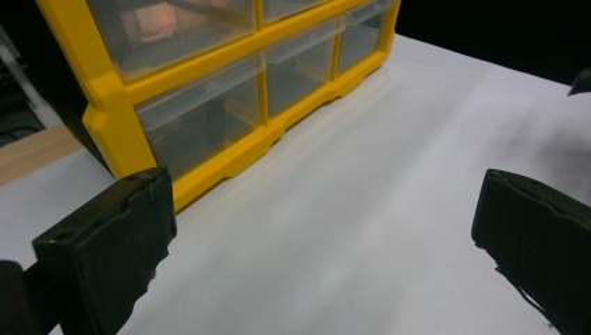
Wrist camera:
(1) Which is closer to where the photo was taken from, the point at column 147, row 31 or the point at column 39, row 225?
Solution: the point at column 147, row 31
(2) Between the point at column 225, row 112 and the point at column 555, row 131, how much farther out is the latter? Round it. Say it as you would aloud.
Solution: ten centimetres
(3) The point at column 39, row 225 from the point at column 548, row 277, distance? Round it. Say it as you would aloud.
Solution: thirty-two centimetres
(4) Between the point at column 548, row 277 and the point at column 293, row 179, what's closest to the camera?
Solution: the point at column 548, row 277
